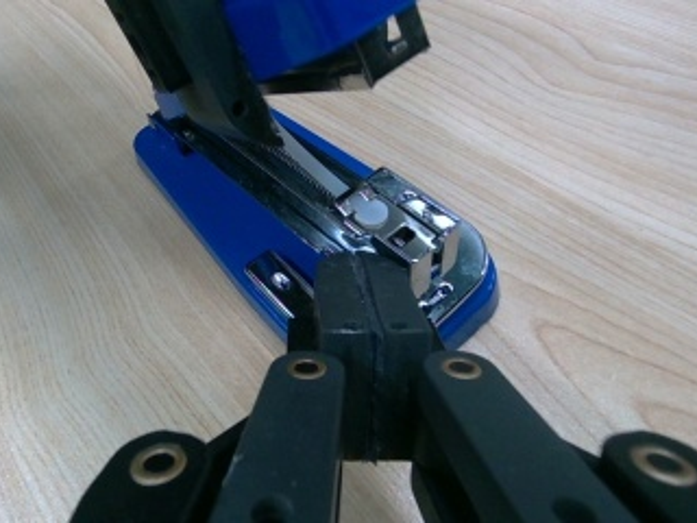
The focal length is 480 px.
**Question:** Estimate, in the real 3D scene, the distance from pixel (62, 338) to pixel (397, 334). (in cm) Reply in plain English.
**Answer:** Just about 11.6 centimeters.

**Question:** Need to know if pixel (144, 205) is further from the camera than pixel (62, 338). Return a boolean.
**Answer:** True

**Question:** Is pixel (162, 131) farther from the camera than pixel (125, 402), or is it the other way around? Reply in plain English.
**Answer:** Pixel (162, 131) sits farther back.

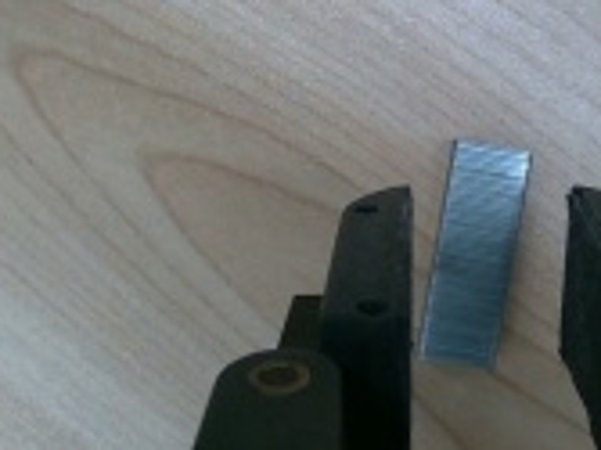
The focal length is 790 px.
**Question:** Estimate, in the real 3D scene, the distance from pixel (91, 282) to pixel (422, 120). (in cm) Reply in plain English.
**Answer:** Just about 6.3 centimeters.

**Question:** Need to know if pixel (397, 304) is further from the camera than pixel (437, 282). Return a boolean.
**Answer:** False

